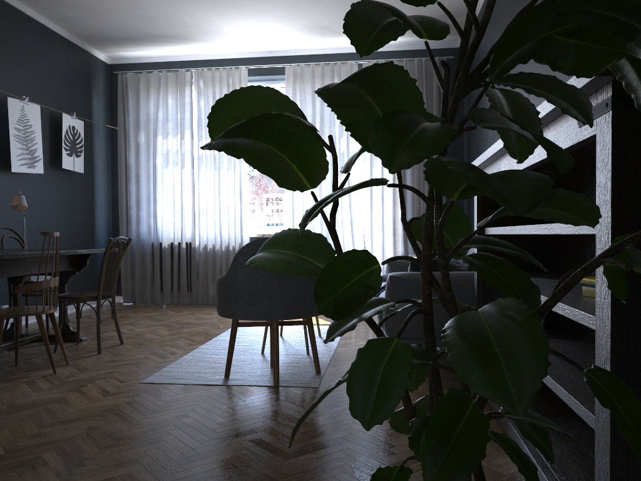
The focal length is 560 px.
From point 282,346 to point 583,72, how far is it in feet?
11.4

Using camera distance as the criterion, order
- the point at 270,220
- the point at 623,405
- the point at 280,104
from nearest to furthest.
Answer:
the point at 623,405, the point at 280,104, the point at 270,220

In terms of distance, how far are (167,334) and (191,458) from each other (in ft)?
8.93

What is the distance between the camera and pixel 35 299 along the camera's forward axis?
541 cm

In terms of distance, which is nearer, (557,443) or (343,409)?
(557,443)

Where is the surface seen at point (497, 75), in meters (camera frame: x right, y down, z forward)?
(0.27, -0.27, 0.86)

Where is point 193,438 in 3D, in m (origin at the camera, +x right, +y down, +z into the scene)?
(-0.51, 0.76, 2.24)

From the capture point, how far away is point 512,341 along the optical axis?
632mm

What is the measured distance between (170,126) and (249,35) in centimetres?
146

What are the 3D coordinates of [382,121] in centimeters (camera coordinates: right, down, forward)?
(8, -17, 75)

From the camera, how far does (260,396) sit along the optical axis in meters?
2.81

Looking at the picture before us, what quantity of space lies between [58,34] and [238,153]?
5.99 meters

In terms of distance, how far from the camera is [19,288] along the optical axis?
3195mm

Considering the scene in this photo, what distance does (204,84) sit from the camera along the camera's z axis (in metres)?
6.49

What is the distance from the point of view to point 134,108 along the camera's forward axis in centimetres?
663

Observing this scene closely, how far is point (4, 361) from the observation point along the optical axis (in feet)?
12.0

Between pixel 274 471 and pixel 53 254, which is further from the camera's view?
pixel 53 254

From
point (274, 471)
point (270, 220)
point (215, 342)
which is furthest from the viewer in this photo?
point (270, 220)

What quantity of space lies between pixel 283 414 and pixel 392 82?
6.53 ft

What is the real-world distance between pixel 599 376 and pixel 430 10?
531cm

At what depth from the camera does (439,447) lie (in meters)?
0.73

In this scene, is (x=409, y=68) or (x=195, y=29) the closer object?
(x=195, y=29)

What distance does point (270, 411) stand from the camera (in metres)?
2.58
